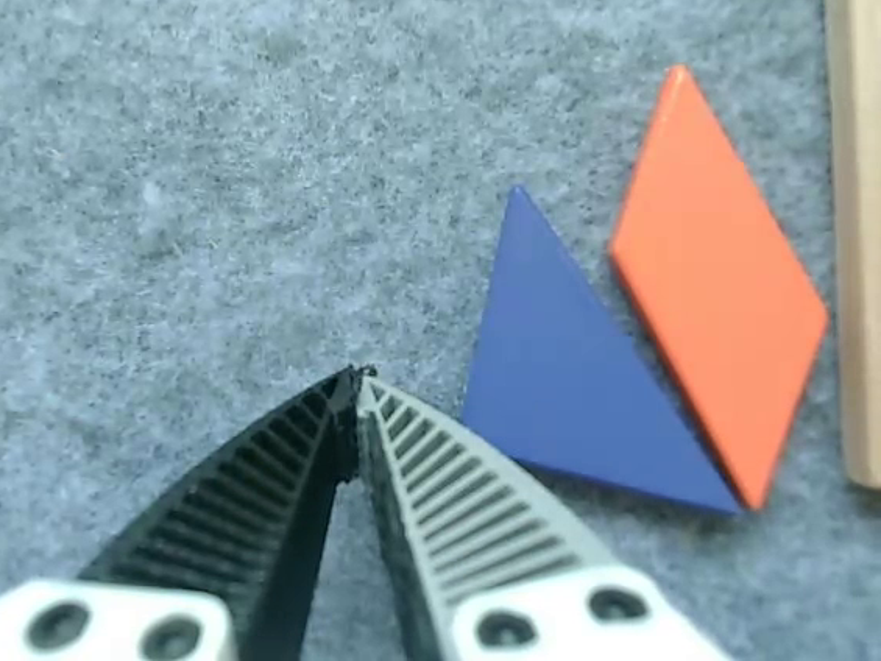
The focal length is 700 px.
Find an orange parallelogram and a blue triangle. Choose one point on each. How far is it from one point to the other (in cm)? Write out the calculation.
Orange parallelogram: pixel (727, 298), depth ≈ 11.4 cm
Blue triangle: pixel (563, 396), depth ≈ 11.7 cm
Offset across the image ≈ 3.0 cm
Depth offset = 11.7 − 11.4 = 0.3 cm
Total distance = √(offset across the image² + depth offset²) = √(3.0² + 0.3²) = 3.0 cm
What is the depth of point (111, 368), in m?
0.139
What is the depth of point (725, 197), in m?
0.115
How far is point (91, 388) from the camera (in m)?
0.139
